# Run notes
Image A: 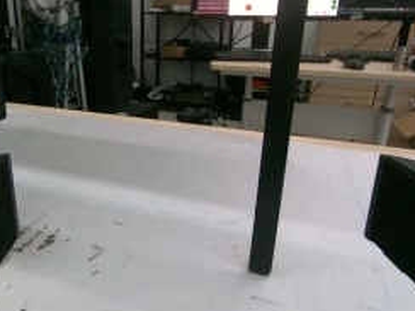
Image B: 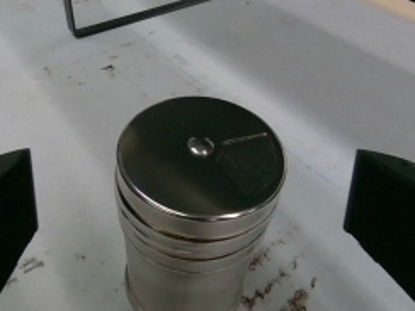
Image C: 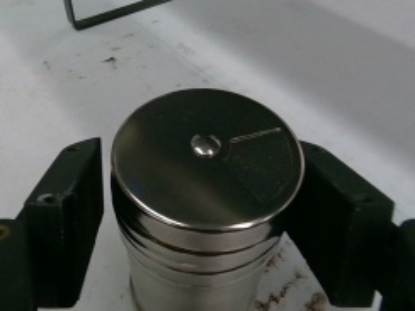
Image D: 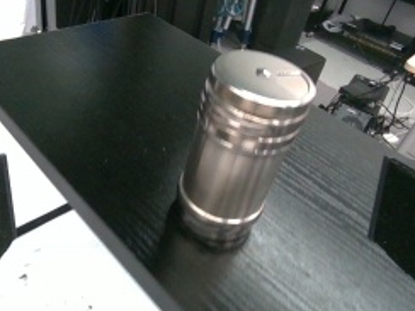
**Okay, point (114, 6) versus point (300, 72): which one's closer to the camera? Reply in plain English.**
point (300, 72)

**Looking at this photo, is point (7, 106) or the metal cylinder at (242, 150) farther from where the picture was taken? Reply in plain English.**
Point (7, 106) lies farther out.

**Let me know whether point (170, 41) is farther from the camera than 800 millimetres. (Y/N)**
N

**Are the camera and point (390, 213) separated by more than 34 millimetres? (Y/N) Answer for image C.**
Y

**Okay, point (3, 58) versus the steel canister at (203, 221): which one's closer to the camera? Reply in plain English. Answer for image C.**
The steel canister at (203, 221) is in front.

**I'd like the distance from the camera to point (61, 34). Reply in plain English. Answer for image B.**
Roughly 270 millimetres.

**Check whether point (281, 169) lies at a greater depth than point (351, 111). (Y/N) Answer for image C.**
N

